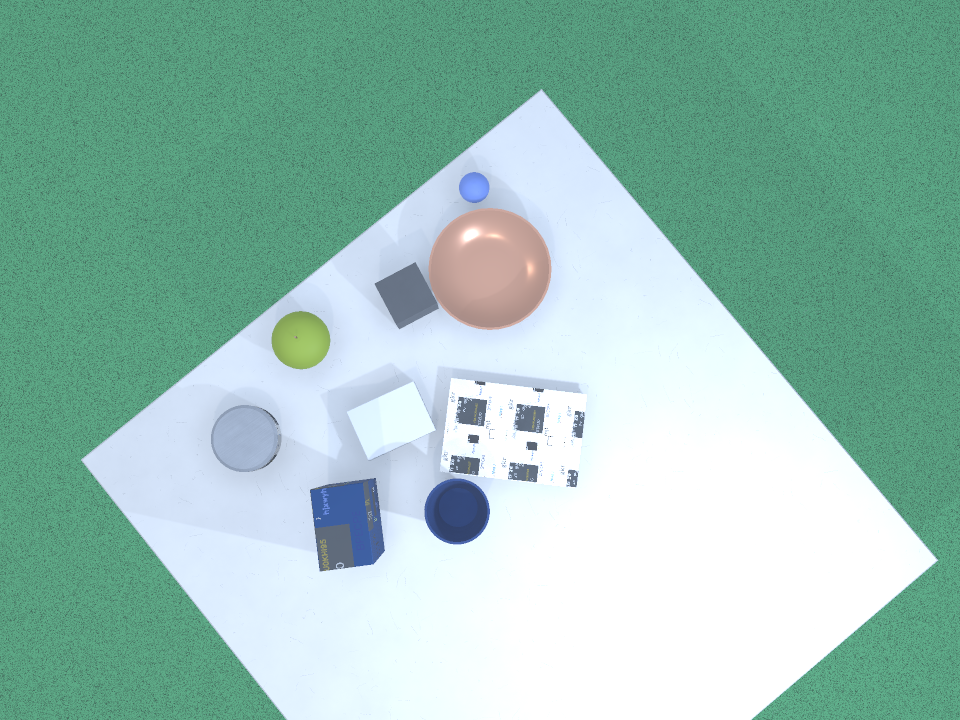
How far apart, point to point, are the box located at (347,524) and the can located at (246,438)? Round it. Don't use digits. twenty-one centimetres
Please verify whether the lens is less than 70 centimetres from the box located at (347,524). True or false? false
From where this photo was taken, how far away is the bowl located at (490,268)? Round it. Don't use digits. one hundred forty-three centimetres
